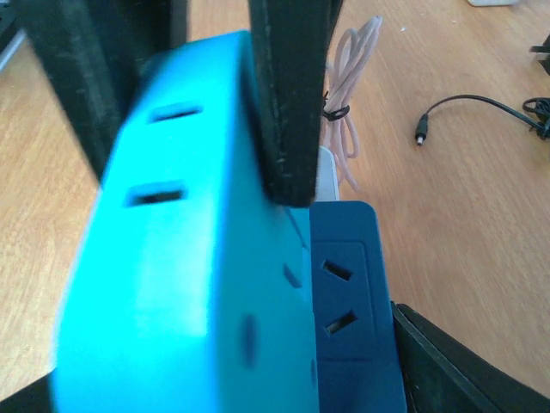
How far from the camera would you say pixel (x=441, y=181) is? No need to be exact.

about 0.23 metres

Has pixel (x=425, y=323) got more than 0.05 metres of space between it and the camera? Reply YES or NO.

YES

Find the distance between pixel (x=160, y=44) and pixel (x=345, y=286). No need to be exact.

about 0.07 metres

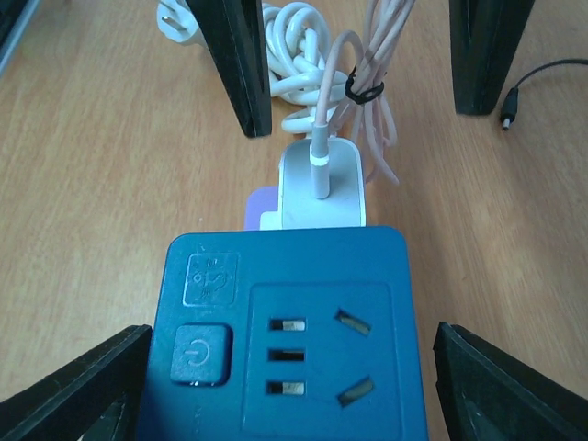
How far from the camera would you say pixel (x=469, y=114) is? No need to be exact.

about 0.10 metres

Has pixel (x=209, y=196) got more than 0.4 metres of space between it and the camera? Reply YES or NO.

NO

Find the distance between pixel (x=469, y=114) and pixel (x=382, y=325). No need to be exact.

about 0.07 metres

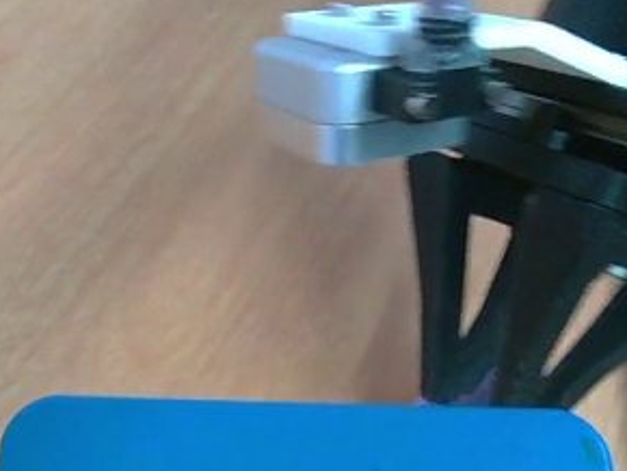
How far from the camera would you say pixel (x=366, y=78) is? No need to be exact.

about 0.18 metres

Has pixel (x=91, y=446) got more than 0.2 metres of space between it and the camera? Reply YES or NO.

NO

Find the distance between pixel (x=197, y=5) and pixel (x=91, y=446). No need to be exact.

about 0.37 metres

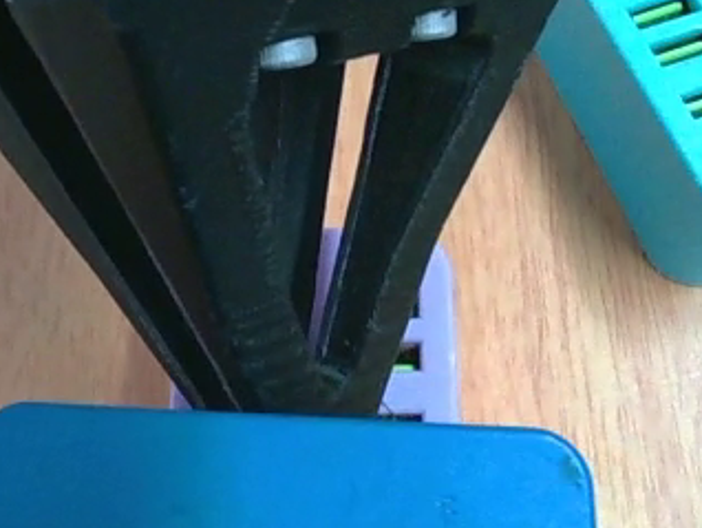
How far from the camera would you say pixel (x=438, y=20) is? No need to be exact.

about 0.10 metres

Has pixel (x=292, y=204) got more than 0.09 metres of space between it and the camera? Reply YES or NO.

YES

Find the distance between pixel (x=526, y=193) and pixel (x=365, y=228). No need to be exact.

about 0.09 metres

